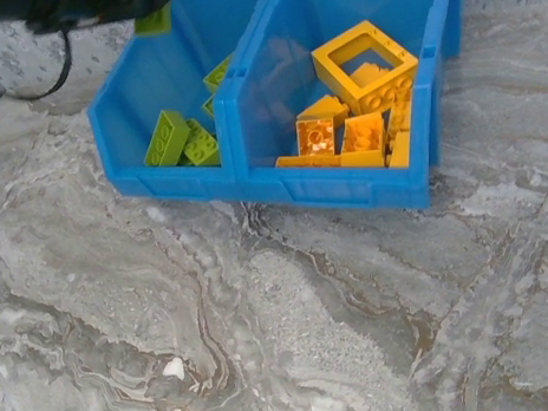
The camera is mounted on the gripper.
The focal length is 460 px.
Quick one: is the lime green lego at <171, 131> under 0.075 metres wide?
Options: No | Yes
Yes
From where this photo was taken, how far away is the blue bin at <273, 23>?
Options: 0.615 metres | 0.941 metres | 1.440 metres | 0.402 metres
0.402 metres
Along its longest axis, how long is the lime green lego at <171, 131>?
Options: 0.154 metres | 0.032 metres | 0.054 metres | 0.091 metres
0.054 metres
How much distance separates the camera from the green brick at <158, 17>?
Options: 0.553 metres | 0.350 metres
0.350 metres
